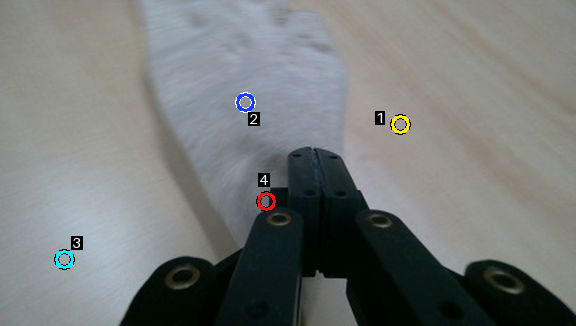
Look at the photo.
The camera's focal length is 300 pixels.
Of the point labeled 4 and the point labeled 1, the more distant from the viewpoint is the point labeled 1.
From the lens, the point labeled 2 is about 10.9 cm away.
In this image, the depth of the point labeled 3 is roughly 9.6 cm.
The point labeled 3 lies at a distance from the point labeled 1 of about 14.2 cm.
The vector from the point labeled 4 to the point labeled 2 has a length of 3.9 cm.
